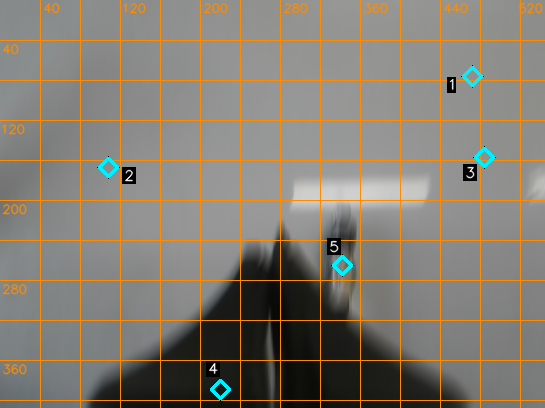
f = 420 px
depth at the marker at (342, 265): 36.4 cm
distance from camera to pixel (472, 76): 40.7 cm
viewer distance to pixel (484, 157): 40.1 cm
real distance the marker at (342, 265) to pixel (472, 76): 22.4 cm
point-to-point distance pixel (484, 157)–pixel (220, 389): 40.7 cm
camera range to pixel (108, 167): 39.7 cm
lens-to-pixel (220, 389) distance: 5.6 cm
